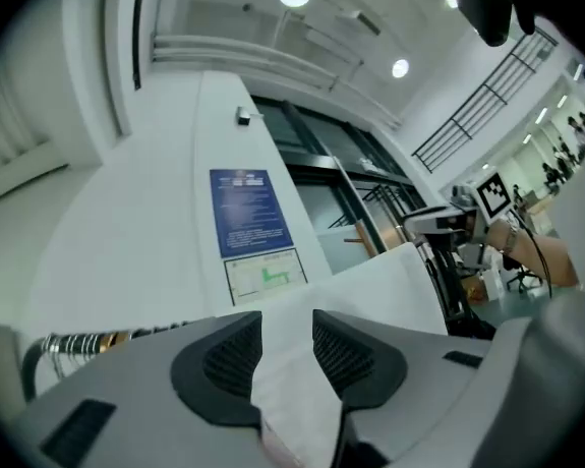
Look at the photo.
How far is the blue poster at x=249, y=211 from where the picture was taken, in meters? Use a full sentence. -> The blue poster at x=249, y=211 lies at roughly 0.641 meters from the camera.
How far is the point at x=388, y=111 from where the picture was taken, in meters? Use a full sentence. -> The point at x=388, y=111 lies at roughly 3.410 meters from the camera.
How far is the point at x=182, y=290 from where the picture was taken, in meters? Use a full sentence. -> The point at x=182, y=290 lies at roughly 0.418 meters from the camera.
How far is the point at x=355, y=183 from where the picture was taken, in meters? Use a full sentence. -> The point at x=355, y=183 lies at roughly 1.822 meters from the camera.
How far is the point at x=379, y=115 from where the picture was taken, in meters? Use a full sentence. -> The point at x=379, y=115 lies at roughly 3.456 meters from the camera.
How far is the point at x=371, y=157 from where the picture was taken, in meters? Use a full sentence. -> The point at x=371, y=157 lies at roughly 2.927 meters from the camera.
